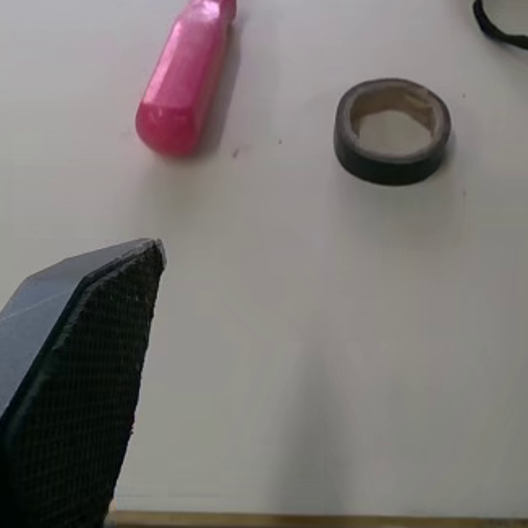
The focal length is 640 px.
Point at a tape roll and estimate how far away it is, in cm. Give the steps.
Position in the image: (391, 94)
Endpoints: (336, 124), (447, 140)
Span in the image = √((447 - 336)² + (140 - 124)²) = 112 px
Physical span ≈ 3.8 cm
Distance from the camera = focal length × physical span / span in the image = 640 × 3.8 / 112 = 21.7 cm
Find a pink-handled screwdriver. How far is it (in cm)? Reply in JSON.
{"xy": [182, 86], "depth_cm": 21.1}
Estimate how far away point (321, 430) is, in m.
0.17
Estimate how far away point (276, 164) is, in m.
0.22
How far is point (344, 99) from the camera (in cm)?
22.7
